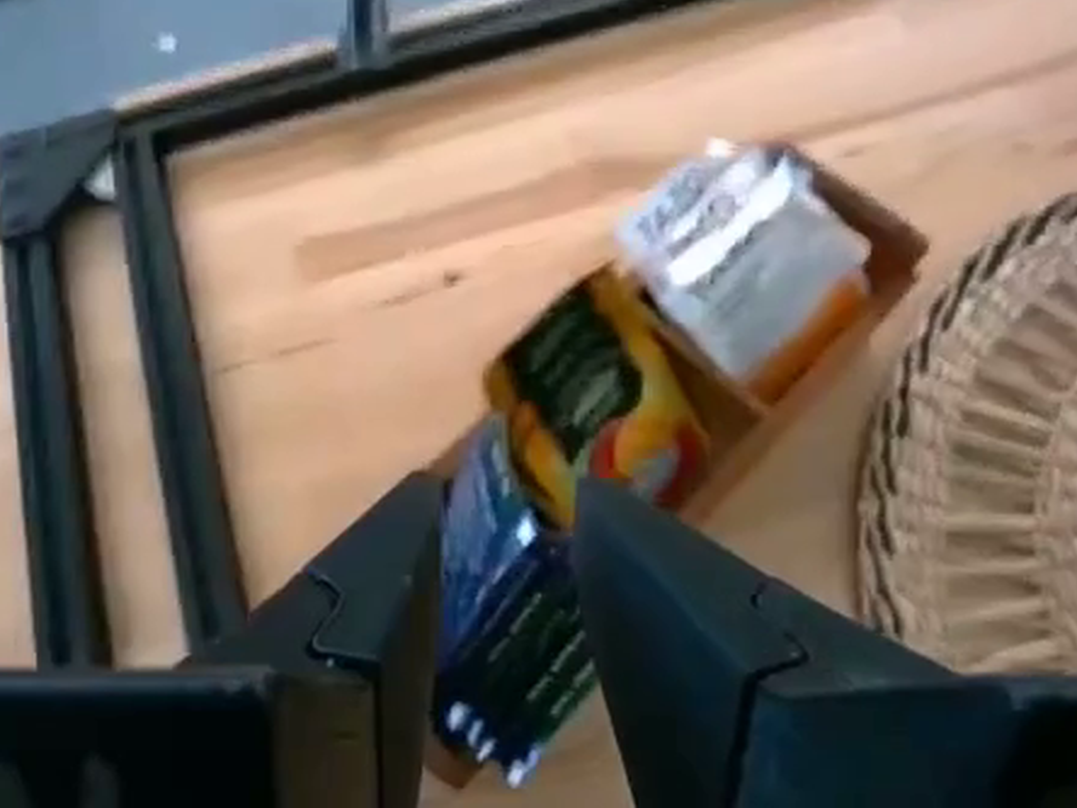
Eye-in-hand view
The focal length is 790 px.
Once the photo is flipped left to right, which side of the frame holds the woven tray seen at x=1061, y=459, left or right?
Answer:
left
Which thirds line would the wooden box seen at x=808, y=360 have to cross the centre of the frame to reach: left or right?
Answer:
left
